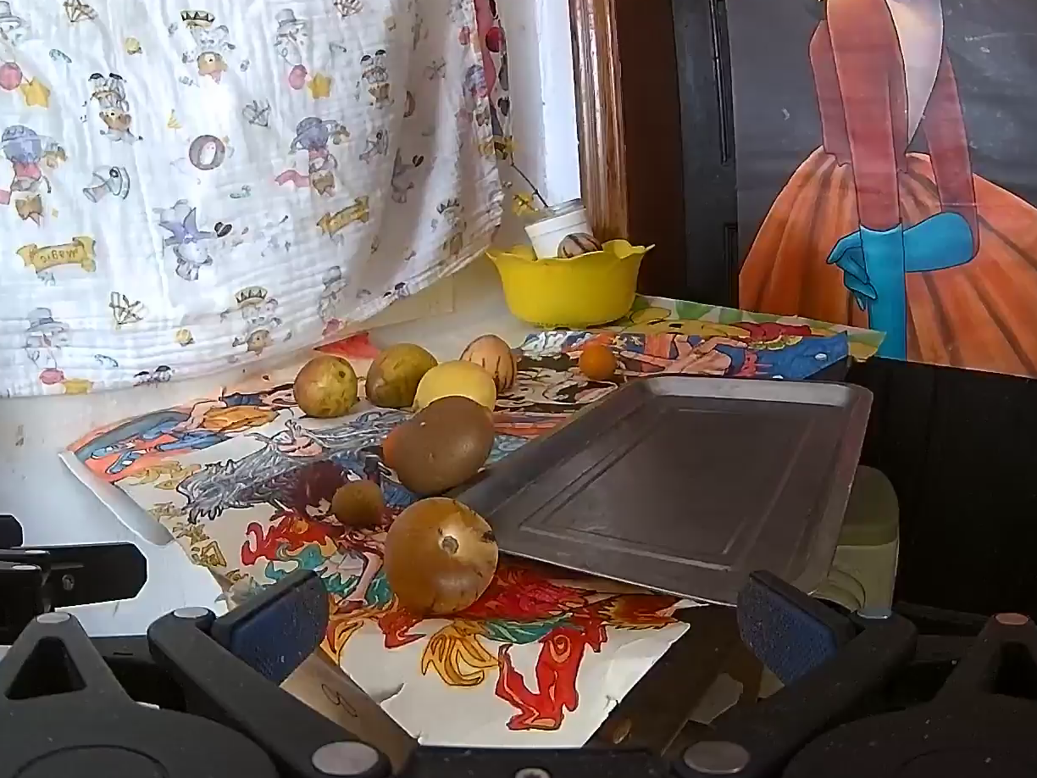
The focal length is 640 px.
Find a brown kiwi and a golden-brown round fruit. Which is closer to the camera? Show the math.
Brown kiwi: pixel (433, 452), depth ~ 35.0 cm
Golden-brown round fruit: pixel (442, 548), depth ~ 25.0 cm
Compare the depths: 25.0 < 35.0
Answer: golden-brown round fruit
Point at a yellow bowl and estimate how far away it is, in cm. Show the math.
Location: (593, 288)
Opposite edges: (504, 290), (637, 281)
Size in the image = sqrt((637 - 504)**2 + (290 - 281)**2) = 133 px
Real size ~ 16.9 cm
Depth = focal length * real size / size in the image = 640 * 16.9 / 133 = 81.3 cm
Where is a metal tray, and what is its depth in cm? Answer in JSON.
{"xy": [683, 483], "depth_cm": 36.5}
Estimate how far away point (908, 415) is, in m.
0.937
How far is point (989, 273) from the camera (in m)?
0.788
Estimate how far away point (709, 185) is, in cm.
101.7
